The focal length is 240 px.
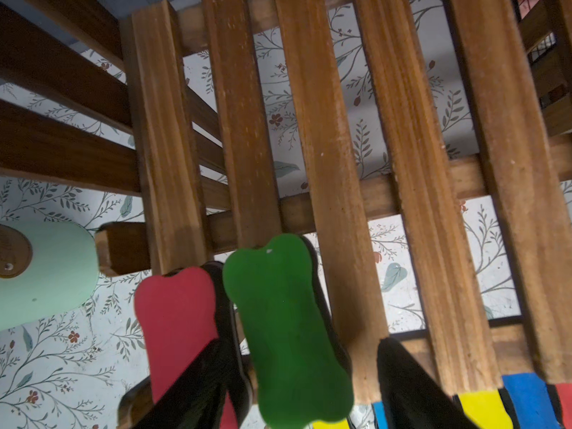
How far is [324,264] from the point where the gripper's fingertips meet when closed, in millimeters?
34

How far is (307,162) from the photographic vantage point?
0.114m

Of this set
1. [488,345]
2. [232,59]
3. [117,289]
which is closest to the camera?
[488,345]

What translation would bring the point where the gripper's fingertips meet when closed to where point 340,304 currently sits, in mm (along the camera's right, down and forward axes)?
(19, -12, 13)

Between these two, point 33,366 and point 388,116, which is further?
point 33,366

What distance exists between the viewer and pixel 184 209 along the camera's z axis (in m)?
0.126

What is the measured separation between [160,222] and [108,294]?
9.97 inches

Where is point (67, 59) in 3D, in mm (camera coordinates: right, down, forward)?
(-96, -64, 112)

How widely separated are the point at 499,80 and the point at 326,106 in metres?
0.075

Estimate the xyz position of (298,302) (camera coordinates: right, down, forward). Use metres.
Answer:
(0.005, 0.032, 0.092)

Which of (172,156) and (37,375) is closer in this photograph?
(172,156)

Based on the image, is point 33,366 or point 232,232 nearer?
point 232,232

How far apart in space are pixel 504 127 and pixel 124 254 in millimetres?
178

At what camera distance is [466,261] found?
0.098 metres

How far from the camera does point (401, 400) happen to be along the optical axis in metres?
0.073

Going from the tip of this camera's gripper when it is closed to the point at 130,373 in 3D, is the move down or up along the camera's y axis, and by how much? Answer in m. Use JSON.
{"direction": "down", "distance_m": 0.126}

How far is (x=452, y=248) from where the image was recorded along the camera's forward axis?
3.90 inches

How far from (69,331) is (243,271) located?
1.163ft

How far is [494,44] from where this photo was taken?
99mm

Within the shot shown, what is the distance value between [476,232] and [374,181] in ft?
0.613

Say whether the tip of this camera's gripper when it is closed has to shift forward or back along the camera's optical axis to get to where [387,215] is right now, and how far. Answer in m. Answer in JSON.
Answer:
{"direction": "forward", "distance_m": 0.023}

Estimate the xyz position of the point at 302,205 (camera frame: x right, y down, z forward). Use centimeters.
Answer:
(0.9, -0.4, 12.1)

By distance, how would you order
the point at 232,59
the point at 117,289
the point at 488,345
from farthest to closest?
the point at 117,289, the point at 232,59, the point at 488,345

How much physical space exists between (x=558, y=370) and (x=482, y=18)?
142 millimetres

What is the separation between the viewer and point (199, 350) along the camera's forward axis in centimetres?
9.9

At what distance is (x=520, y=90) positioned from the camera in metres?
0.096

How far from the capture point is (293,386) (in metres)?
0.091
